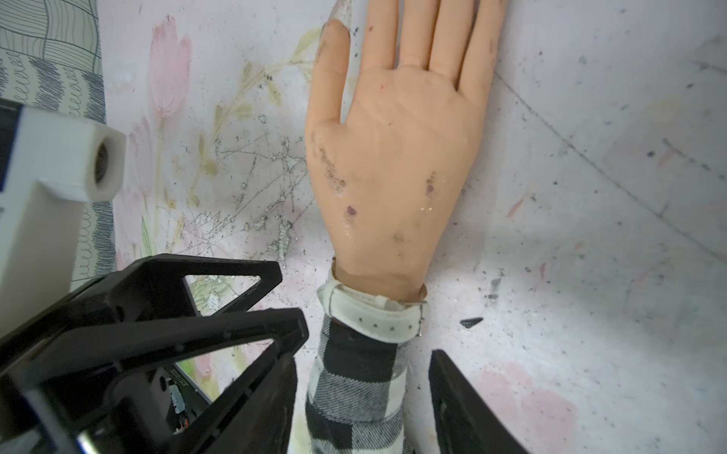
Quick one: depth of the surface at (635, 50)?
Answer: Approximately 10.0 centimeters
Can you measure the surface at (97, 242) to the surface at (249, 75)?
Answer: Approximately 51.2 centimeters
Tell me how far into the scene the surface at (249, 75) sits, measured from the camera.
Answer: Approximately 22.7 centimeters
